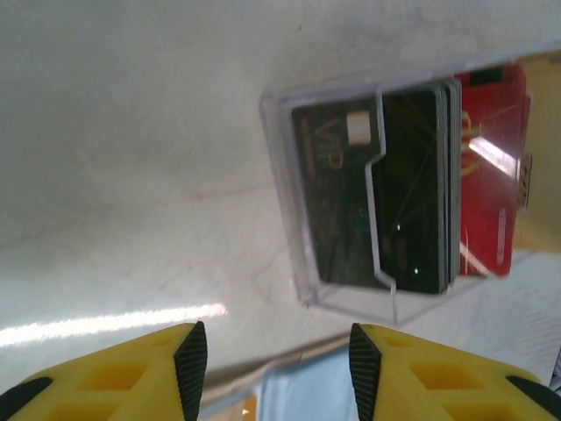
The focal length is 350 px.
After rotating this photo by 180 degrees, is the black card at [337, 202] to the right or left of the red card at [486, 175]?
right
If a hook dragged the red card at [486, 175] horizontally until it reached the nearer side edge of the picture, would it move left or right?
right
